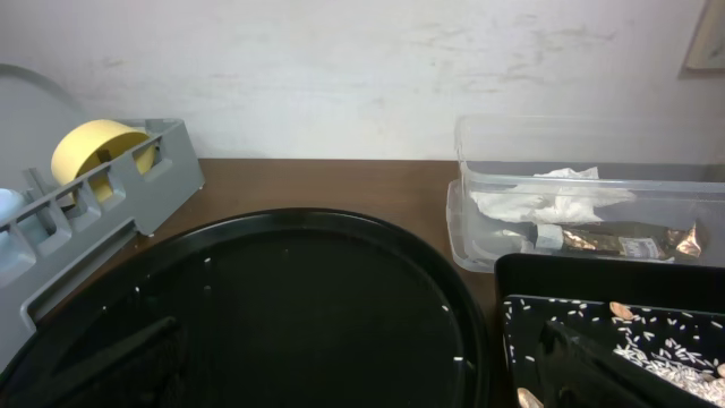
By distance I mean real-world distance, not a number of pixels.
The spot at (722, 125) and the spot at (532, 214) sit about 40.8 centimeters from each other.
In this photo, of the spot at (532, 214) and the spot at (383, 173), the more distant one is the spot at (383, 173).
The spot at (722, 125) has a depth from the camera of 51.2 centimeters.
